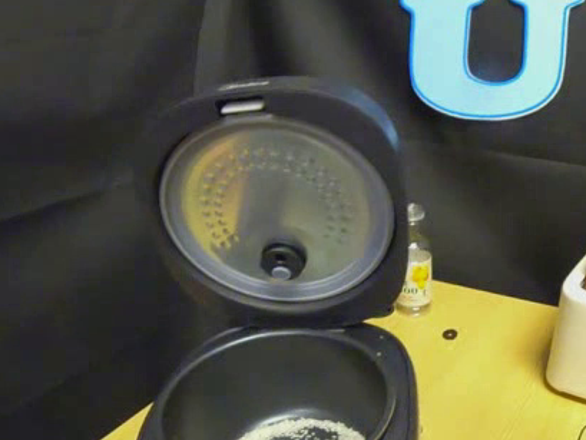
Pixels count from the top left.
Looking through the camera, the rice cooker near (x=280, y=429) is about 44.3cm away.
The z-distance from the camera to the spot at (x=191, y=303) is 111.9cm.
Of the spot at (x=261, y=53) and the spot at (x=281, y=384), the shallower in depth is the spot at (x=281, y=384).
